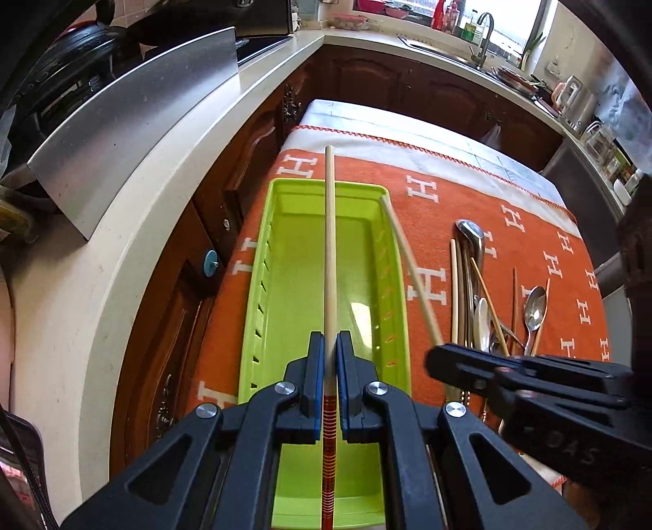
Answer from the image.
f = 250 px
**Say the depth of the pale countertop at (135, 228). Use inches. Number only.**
5.4

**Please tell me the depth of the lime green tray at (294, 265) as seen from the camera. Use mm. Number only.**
241

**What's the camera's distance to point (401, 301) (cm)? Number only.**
18.5

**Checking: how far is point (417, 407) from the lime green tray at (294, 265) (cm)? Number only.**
18.8

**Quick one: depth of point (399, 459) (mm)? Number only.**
49

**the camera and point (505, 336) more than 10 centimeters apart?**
Yes.

